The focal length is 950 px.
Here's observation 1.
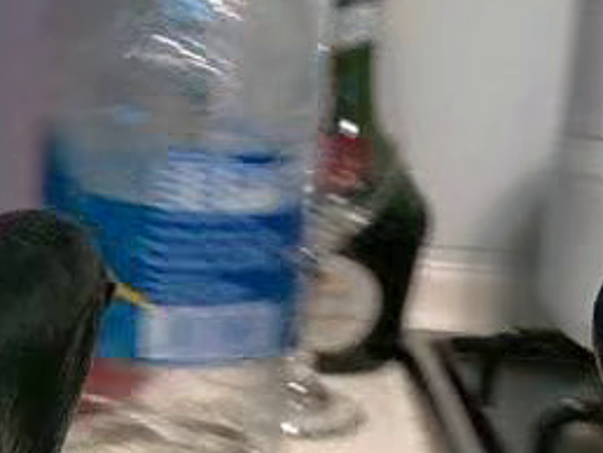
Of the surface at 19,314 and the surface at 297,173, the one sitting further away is the surface at 297,173.
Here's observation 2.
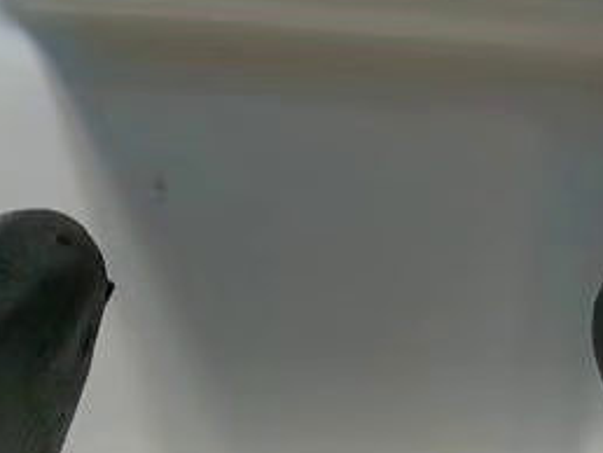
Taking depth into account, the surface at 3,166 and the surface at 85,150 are 2.6 centimeters apart.
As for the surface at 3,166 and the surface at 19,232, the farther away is the surface at 3,166.
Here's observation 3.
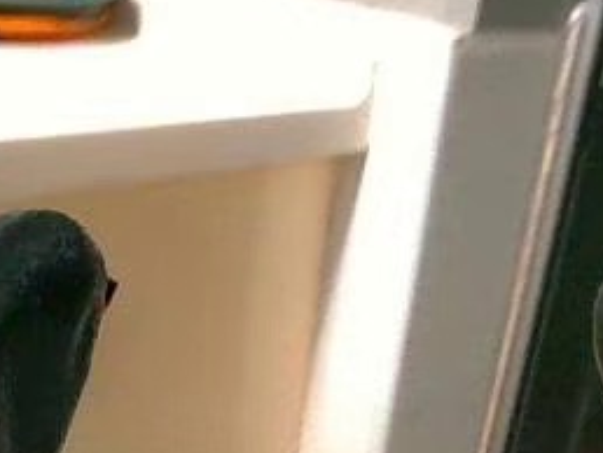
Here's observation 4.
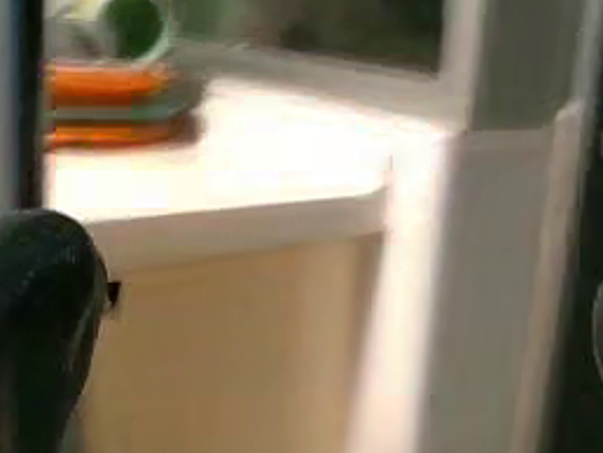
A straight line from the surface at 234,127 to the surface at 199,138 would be 3.7 centimeters long.
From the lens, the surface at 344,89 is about 82.4 centimeters away.
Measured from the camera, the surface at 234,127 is 87.1 centimeters away.
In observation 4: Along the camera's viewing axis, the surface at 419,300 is 79.7 centimeters out.
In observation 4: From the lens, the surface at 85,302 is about 9.6 centimeters away.
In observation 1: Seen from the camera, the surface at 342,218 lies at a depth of 42.6 centimeters.
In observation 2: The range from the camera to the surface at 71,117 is 27.8 centimeters.
